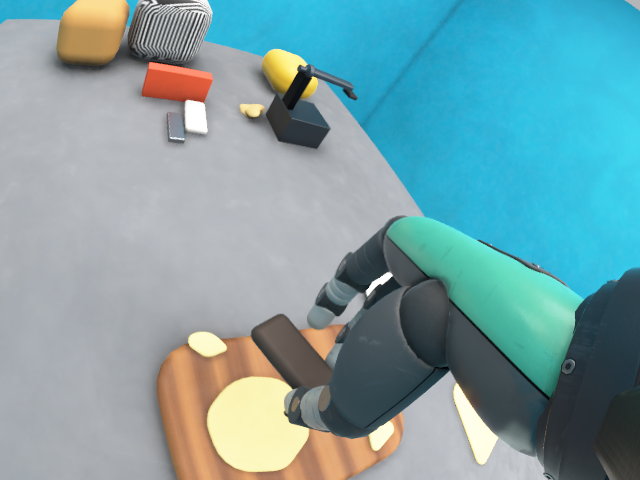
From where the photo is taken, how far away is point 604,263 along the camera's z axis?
1.336m

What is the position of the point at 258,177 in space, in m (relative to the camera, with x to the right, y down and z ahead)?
(-0.101, -0.102, 0.489)

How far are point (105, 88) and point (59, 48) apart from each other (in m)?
0.147

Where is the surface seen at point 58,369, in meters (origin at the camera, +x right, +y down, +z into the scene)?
(-0.231, 0.114, 0.185)

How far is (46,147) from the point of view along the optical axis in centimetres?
29.2

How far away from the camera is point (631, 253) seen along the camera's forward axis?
118.5cm

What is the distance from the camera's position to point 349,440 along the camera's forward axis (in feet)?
0.902

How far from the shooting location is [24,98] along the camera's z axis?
301mm

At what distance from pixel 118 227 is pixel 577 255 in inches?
87.79

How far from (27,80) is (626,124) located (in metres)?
2.620

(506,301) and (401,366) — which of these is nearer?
(506,301)

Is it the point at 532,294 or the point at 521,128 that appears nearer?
the point at 532,294

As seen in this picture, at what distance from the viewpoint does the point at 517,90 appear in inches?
68.11

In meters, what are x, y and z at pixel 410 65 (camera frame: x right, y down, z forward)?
(0.838, -1.616, 2.451)

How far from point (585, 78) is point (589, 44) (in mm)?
284

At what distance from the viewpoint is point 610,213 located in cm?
129.9

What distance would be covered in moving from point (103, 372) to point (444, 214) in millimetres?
2421

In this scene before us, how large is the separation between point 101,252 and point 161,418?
7.20 inches

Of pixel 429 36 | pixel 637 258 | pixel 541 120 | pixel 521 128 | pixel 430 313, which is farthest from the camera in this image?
pixel 429 36

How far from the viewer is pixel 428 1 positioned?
190.4cm

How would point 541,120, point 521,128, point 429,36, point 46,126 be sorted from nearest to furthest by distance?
point 46,126, point 541,120, point 521,128, point 429,36

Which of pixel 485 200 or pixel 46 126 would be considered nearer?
pixel 46 126

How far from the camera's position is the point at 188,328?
28.5cm
